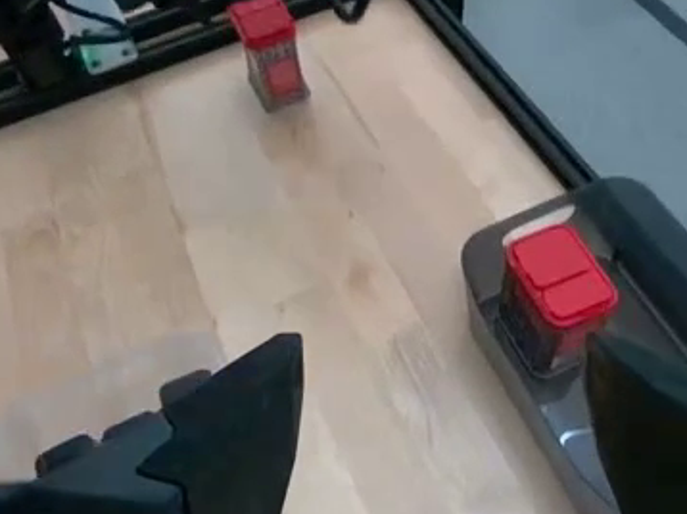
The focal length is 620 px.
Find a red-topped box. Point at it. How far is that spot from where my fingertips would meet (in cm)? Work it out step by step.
Where the fingertips would meet: pixel (446, 355), depth ≈ 10.9 cm
Red-topped box: pixel (561, 296), depth ≈ 36.6 cm
Forward = object depth − fingertip depth = 36.6 − 10.9 = 25.7 cm
Right of the fingertips ≈ 9.3 cm
Down from the fingertips ≈ 0.9 cm
Distance = √(forward² + right² + down²) = √(25.7² + 9.3² + 0.9²) = 27.3 cm
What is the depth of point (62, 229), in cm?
52.6
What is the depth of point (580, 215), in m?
0.423
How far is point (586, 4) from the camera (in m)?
1.942
